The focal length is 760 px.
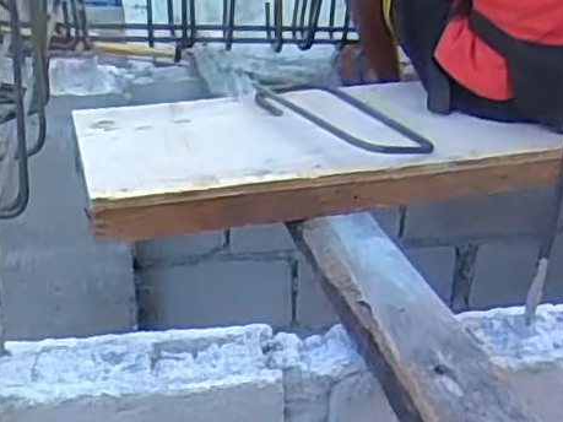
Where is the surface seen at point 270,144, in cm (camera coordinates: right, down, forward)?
(-1.5, -8.9, 101.2)

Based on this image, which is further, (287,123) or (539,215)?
(539,215)

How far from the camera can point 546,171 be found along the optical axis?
1.015 meters

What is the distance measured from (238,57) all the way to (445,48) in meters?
0.574

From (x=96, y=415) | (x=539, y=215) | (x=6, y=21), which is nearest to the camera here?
(x=96, y=415)

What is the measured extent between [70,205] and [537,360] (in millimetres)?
1100

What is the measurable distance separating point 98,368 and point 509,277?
1398 mm

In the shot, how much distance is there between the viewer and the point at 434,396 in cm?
65.2

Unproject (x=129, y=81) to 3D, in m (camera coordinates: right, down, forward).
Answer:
(-0.308, -0.262, 1.552)

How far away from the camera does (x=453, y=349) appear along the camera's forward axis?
706 mm

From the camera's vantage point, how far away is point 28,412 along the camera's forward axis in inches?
28.49

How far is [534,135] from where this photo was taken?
1.007 metres

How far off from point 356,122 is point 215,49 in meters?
0.624

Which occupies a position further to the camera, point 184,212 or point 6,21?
point 6,21

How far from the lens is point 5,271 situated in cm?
161.5

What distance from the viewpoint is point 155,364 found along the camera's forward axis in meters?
0.771

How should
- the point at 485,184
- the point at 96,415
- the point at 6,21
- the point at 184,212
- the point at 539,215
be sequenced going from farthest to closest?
the point at 539,215
the point at 6,21
the point at 485,184
the point at 184,212
the point at 96,415

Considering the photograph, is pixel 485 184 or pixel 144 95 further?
pixel 144 95

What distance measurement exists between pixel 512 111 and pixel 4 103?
0.810 m

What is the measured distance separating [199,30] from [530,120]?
76.4 centimetres

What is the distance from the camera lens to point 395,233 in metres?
1.792

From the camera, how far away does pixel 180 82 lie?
1600mm

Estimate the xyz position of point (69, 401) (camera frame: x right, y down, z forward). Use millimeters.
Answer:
(-201, 181, 728)
